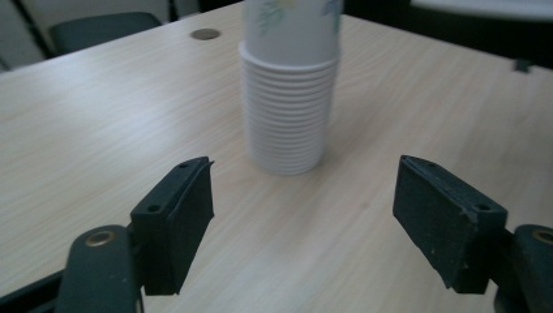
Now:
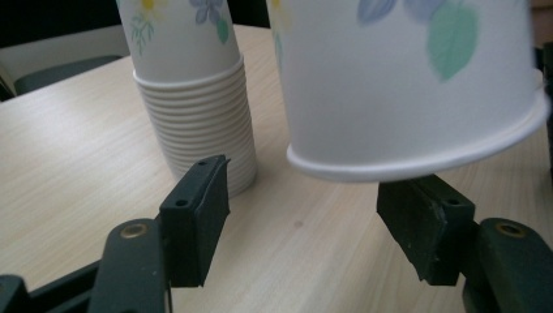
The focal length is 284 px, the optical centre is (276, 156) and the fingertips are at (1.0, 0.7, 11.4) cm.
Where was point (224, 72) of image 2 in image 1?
[328, 62]
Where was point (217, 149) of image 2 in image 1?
[301, 129]
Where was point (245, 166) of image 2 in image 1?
[319, 147]
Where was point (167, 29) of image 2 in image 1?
[295, 17]
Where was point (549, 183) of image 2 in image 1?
out of view
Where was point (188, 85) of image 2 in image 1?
[294, 70]
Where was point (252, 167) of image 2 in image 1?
[322, 148]
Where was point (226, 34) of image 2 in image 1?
[338, 26]
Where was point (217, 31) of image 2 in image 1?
[333, 23]
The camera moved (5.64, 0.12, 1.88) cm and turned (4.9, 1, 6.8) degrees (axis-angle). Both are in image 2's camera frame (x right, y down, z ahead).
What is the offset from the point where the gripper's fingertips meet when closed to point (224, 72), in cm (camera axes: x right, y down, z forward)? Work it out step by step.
Match in image 1: (328, 62)
Lens distortion: small
With the camera's turn undone = (328, 62) rotated by (-4.9, -1, -6.8) degrees = (312, 83)
Disparity in x = 312 - 224 = 88 px
Pixels from centre = 312 - 276 = 36 px
Depth = (focal length * move right - pixels from centre * move ahead) / disparity = (284 * 5.64 - 36 * 1.88) / 88 = (1601.76 - 67.68) / 88 = 1534.08 / 88 = 17.4 cm
Right of the camera = (x - centre x) * depth / focal length = (224 - 276) * 17.4 / 284 = -3.2 cm
Down from the camera = (y - centre y) * depth / focal length = (72 - 156) * 17.4 / 284 = -5.1 cm
From the fingertips = (right, down, depth) - fingertips = (-3.2, -5.1, 17.4) - (1.0, 0.7, 11.4) = (-4.2, -5.8, 6.0) cm
Between the fingers? no
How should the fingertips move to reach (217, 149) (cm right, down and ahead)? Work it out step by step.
Match in image 1: (301, 129)
Lens distortion: small
With the camera's turn undone = (301, 129) rotated by (-4.9, -1, -6.8) degrees = (294, 151)
Disparity in x = 294 - 217 = 77 px
Pixels from centre = 294 - 276 = 18 px
Depth = (focal length * move right - pixels from centre * move ahead) / disparity = (284 * 5.64 - 18 * 1.88) / 77 = (1601.76 - 33.84) / 77 = 1567.92 / 77 = 20.4 cm
Right of the camera = (x - centre x) * depth / focal length = (217 - 276) * 20.4 / 284 = -4.2 cm
Down from the camera = (y - centre y) * depth / focal length = (149 - 156) * 20.4 / 284 = -0.5 cm
From the fingertips = (right, down, depth) - fingertips = (-4.2, -0.5, 20.4) - (1.0, 0.7, 11.4) = (-5.2, -1.2, 9.0) cm
Between the fingers? no
